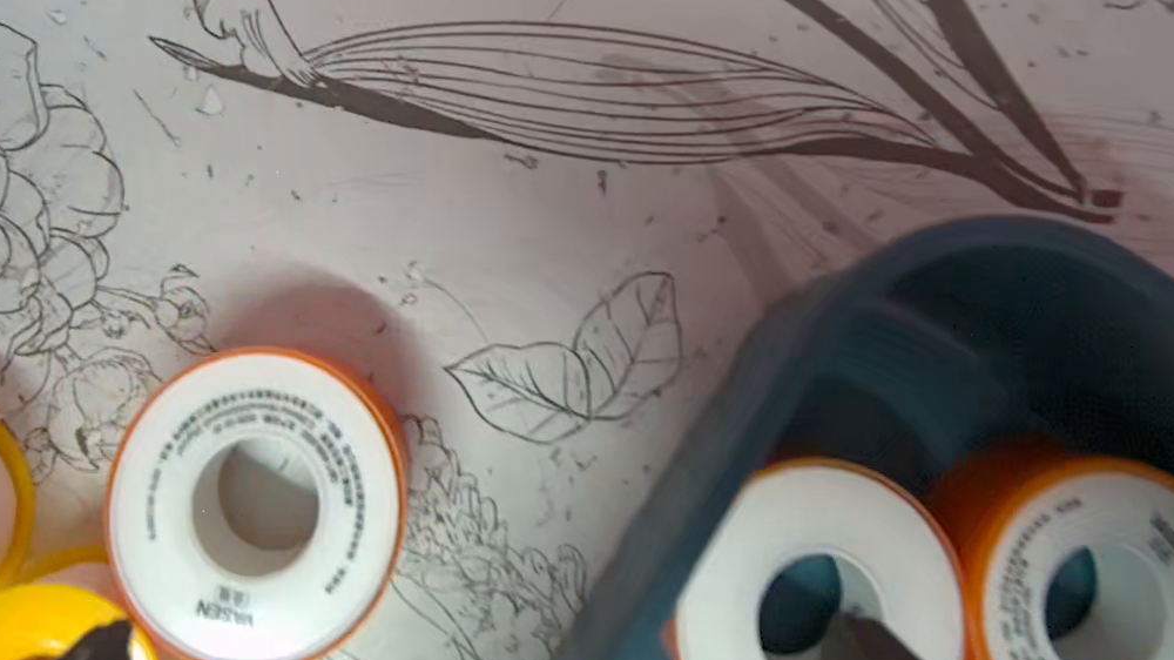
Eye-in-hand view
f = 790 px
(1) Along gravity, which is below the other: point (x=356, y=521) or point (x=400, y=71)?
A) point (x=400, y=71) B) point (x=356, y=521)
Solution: A
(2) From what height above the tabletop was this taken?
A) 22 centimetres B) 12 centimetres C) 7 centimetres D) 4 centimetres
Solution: A
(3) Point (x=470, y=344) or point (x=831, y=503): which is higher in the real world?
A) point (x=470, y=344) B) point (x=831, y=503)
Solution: B
